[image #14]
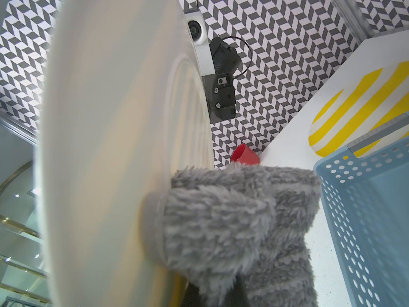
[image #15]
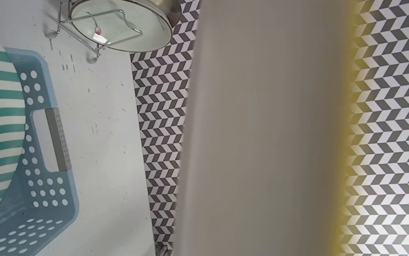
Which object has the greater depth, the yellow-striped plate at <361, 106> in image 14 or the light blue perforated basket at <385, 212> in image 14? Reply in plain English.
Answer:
Measured from the camera, the farther of the yellow-striped plate at <361, 106> in image 14 and the light blue perforated basket at <385, 212> in image 14 is the yellow-striped plate.
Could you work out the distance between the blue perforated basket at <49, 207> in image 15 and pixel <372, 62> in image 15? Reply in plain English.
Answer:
Pixel <372, 62> in image 15 lies at a distance from the blue perforated basket at <49, 207> in image 15 of about 69.7 cm.
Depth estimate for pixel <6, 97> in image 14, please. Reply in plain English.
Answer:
Pixel <6, 97> in image 14 lies at roughly 60.5 cm from the camera.
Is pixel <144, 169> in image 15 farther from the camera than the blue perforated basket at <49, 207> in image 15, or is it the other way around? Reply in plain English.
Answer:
In terms of distance to the camera, between pixel <144, 169> in image 15 and the blue perforated basket at <49, 207> in image 15 the larger belongs to pixel <144, 169> in image 15.
